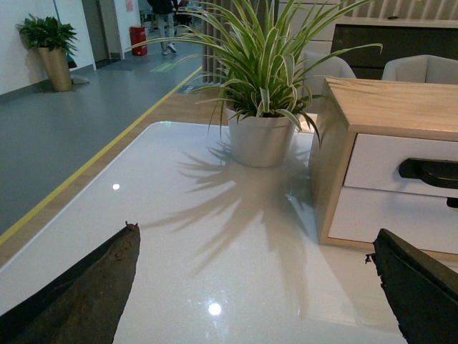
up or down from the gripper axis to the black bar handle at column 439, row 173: Down
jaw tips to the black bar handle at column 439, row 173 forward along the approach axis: 21.8 cm
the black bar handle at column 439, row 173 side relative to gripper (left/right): Right
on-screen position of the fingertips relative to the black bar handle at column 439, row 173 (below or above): Below
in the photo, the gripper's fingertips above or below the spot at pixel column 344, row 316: Above
